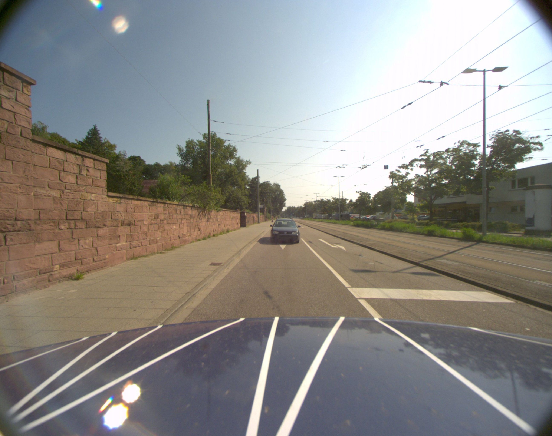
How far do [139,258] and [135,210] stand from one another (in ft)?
5.07

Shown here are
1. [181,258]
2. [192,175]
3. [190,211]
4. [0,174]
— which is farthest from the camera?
[192,175]

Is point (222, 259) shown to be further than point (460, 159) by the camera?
No

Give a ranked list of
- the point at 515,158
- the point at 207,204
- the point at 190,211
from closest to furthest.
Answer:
the point at 190,211 < the point at 207,204 < the point at 515,158

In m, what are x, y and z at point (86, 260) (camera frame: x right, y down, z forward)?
(-4.48, 0.95, 4.57)

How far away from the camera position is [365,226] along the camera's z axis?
1040 inches

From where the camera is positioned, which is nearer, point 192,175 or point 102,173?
point 102,173

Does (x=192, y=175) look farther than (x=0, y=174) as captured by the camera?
Yes

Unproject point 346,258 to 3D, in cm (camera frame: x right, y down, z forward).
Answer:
(282, 157, 785)

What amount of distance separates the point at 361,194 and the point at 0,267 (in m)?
62.7

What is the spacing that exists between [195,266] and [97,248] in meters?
2.38

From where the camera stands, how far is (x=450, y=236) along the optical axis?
13335 mm

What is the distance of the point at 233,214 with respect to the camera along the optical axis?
18.3 meters

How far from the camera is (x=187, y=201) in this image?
12.7 metres

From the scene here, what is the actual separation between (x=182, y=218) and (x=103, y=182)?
160 inches

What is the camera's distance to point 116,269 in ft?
17.9

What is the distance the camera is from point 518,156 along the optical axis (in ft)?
65.2

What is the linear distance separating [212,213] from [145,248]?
21.2ft

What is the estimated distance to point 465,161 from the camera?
21.4 metres

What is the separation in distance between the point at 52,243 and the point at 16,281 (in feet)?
2.64

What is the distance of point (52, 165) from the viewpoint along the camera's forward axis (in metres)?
3.89

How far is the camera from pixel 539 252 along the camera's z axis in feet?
27.6

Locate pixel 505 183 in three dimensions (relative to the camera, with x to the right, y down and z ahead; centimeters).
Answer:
(2924, -466, 2483)
